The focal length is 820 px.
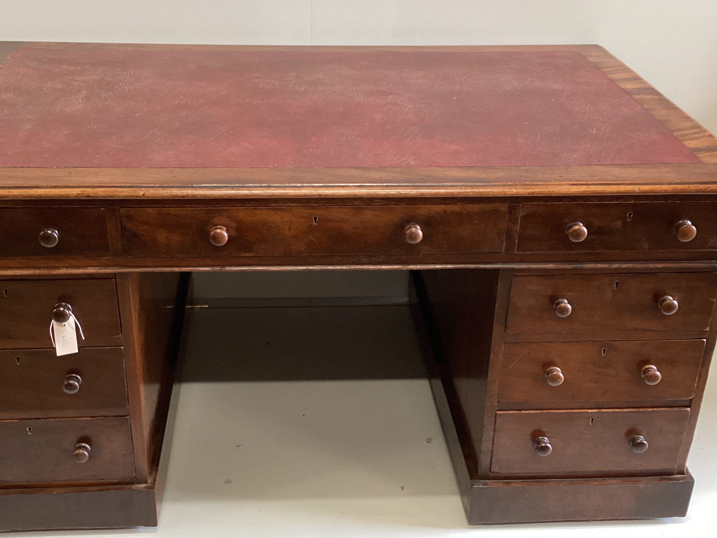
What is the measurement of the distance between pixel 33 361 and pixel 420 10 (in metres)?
1.25

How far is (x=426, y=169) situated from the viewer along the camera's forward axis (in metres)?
1.41

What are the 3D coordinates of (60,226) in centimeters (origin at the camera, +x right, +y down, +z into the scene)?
(-50, -7, 135)

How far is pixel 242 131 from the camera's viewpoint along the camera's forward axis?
153cm

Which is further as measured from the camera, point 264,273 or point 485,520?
point 264,273

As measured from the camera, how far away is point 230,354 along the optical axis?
2213 mm

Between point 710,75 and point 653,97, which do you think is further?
point 710,75

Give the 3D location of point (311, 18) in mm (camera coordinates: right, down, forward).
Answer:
(-118, -633, 2058)

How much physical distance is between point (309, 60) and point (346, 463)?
3.07ft

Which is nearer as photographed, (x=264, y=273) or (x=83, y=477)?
(x=83, y=477)

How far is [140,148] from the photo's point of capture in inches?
56.7

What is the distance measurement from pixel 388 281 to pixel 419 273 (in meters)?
0.12

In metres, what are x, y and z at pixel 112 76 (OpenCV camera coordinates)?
(-0.54, -0.42, 1.78)

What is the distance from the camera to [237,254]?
55.6 inches

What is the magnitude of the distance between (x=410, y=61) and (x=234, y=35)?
0.47 m

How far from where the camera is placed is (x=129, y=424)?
1.58 m

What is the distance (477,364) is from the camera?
5.52 ft

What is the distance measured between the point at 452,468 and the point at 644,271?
64 cm

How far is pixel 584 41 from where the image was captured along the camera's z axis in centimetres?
215

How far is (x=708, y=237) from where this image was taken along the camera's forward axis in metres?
1.47

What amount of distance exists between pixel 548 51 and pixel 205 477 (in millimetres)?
1304
